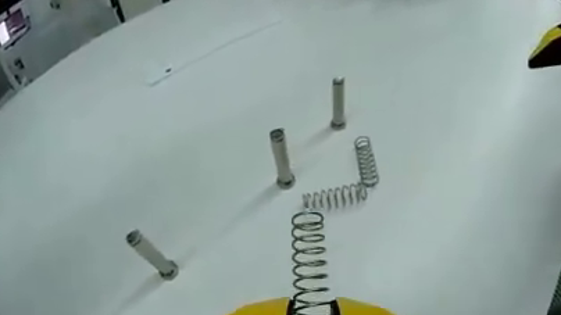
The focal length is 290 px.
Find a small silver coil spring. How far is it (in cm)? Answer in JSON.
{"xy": [347, 194], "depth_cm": 24.9}
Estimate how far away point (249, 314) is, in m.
0.088
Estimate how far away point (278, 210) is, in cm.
24.3
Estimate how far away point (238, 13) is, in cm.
61.3
